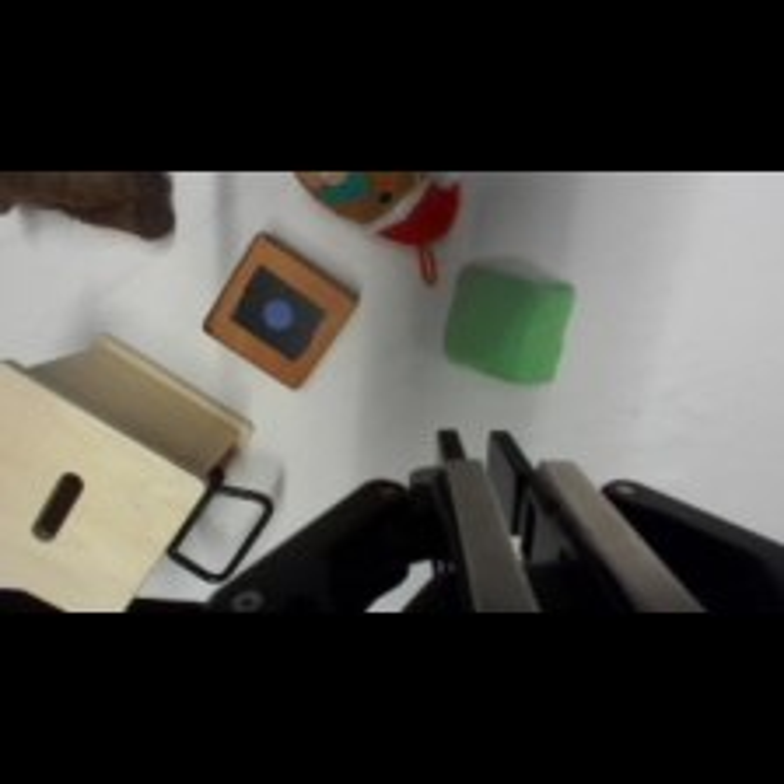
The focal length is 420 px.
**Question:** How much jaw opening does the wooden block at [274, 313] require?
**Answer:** about 9 cm

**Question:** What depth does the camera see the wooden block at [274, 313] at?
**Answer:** about 33 cm

